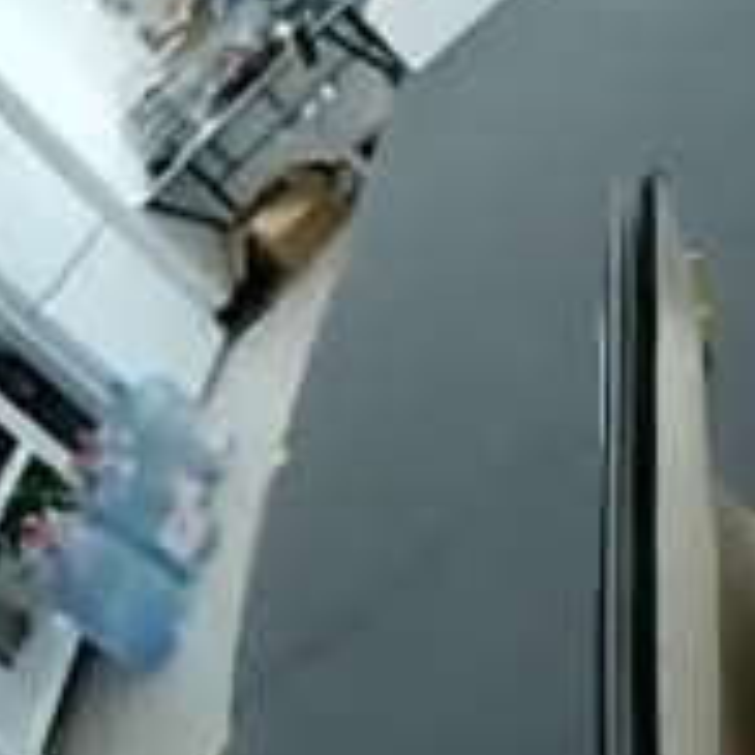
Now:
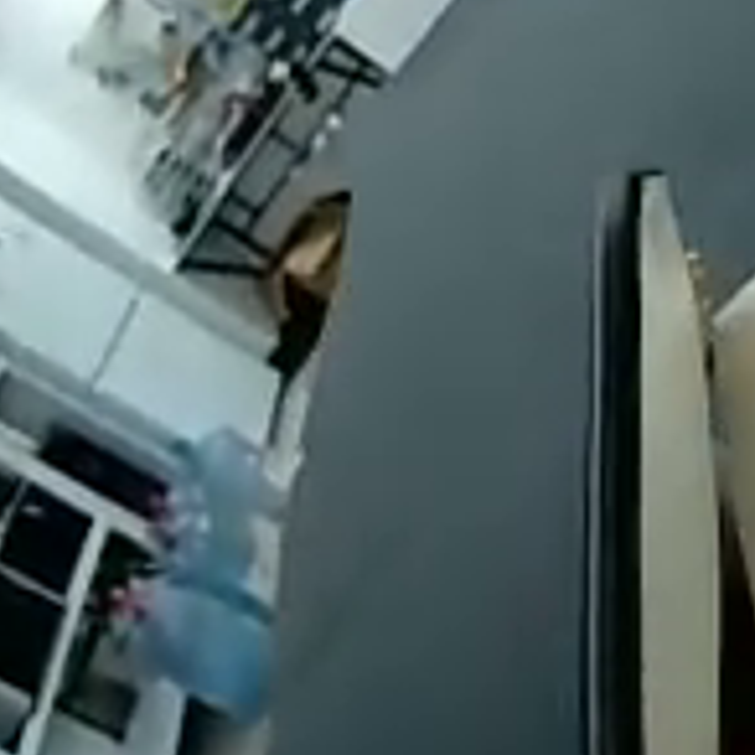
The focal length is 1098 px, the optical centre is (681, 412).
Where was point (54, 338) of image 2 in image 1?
[11, 253]
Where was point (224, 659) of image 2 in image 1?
[126, 606]
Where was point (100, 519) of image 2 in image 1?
[26, 444]
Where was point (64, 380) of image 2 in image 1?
[13, 297]
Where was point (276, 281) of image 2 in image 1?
[239, 238]
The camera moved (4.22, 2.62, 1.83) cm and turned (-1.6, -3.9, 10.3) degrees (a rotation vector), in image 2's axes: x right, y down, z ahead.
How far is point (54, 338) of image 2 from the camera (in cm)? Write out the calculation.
In image 1: (11, 253)
Lens distortion: too large to triangulate
Estimated depth ≈ 423.5 cm
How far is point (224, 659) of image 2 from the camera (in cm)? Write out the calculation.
In image 1: (126, 606)
Lens distortion: too large to triangulate
Estimated depth ≈ 305.3 cm
